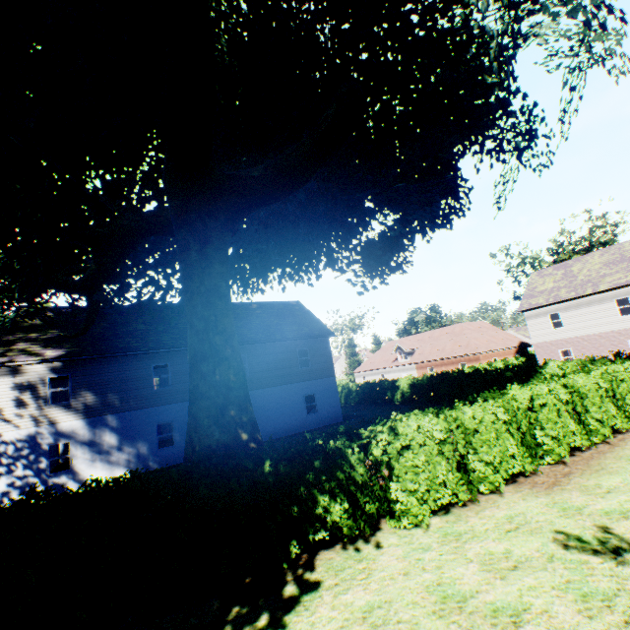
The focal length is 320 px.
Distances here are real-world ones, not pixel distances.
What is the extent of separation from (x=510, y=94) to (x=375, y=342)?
53698mm

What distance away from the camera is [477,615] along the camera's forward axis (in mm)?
4539

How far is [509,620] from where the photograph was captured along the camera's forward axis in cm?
438

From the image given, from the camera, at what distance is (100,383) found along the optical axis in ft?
59.1

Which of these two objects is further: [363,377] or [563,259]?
[363,377]

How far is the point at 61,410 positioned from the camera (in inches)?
665

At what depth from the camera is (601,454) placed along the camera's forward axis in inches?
382

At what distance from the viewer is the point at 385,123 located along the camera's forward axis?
41.0 feet

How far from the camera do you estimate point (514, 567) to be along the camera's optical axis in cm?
540

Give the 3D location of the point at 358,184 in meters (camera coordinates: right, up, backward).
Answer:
(1.57, 4.68, -11.30)

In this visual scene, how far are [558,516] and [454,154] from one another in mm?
12048

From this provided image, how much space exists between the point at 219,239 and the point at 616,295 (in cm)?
3240

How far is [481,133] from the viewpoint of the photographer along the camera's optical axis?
11711mm

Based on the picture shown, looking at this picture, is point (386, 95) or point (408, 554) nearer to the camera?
point (408, 554)

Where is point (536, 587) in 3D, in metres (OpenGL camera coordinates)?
(3.44, -4.22, -4.89)

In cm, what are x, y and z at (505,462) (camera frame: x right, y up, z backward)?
(510, -394, -843)

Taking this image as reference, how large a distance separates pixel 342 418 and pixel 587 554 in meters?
20.0

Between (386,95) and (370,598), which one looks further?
(386,95)

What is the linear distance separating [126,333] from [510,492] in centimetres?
2165

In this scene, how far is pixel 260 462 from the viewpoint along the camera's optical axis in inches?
274

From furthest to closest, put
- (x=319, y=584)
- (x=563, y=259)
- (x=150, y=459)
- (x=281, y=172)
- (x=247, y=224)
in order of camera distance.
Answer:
(x=563, y=259)
(x=150, y=459)
(x=247, y=224)
(x=281, y=172)
(x=319, y=584)

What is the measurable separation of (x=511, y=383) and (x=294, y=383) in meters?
14.9

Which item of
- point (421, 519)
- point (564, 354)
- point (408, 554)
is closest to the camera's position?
point (408, 554)
